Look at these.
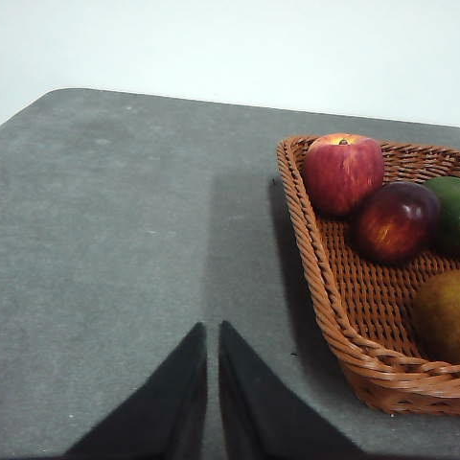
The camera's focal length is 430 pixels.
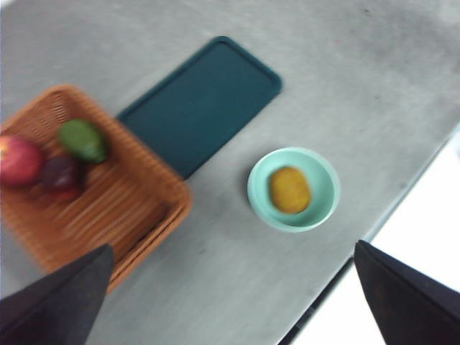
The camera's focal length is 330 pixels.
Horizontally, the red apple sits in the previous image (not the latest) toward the right.
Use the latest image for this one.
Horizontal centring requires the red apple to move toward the right.
